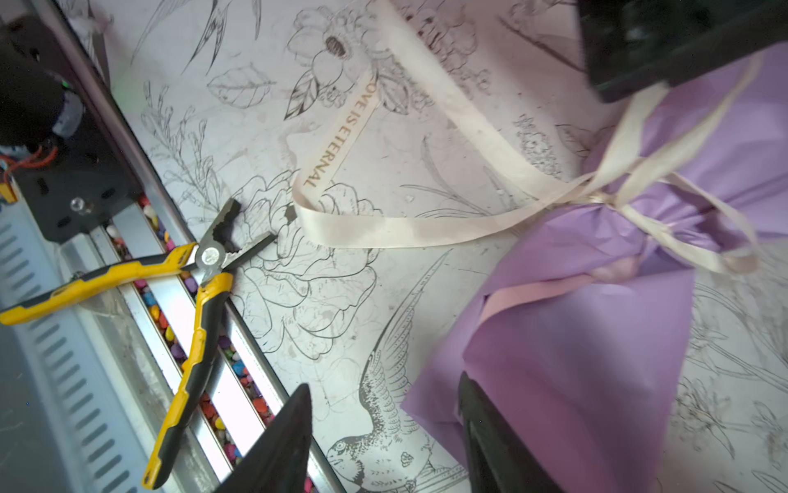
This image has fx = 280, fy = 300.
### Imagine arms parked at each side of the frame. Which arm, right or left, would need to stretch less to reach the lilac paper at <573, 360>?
right

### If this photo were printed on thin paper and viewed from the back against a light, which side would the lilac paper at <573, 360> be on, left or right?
left

